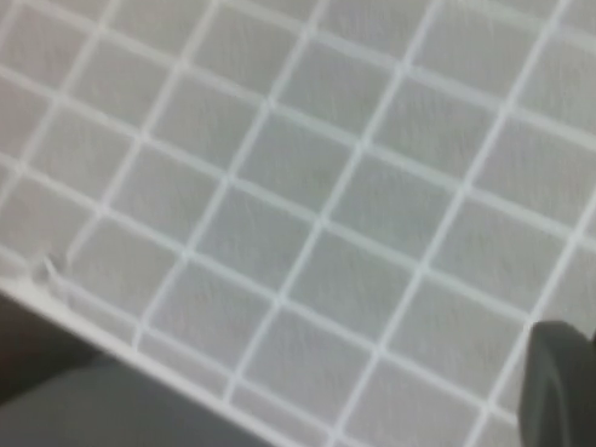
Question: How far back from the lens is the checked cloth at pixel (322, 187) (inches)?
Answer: About 12.4 inches.

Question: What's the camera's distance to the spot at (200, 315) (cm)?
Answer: Looks like 31.6 centimetres.

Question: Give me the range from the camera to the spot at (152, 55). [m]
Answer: Depth: 0.347 metres.

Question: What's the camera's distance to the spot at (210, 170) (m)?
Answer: That's 0.329 metres.

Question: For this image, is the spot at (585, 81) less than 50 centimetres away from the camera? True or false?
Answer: True.

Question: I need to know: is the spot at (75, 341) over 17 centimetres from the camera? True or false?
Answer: True.

